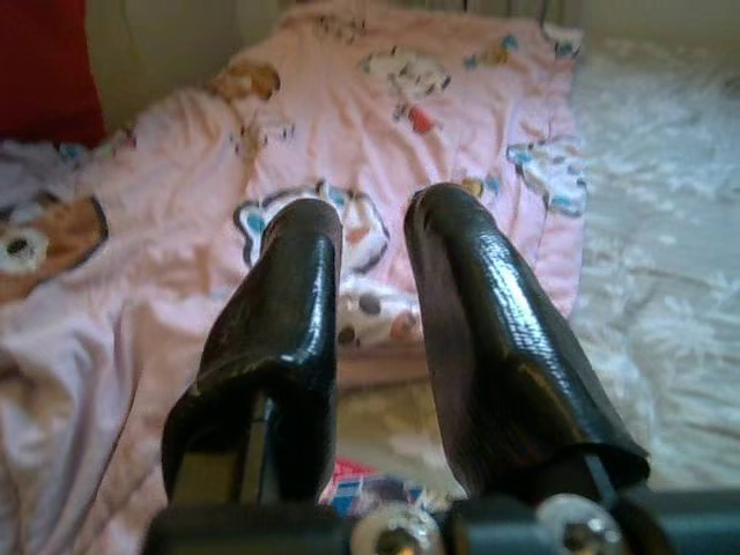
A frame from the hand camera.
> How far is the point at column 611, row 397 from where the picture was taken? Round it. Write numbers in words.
seventeen inches
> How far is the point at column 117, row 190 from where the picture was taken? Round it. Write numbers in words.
twenty-three inches
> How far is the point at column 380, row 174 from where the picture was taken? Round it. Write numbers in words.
twenty-six inches
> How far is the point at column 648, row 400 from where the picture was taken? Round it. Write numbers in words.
eighteen inches
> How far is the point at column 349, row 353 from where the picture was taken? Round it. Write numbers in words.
sixteen inches
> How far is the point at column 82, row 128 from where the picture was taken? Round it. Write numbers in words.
thirty-one inches
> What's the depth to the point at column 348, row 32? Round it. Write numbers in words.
forty inches
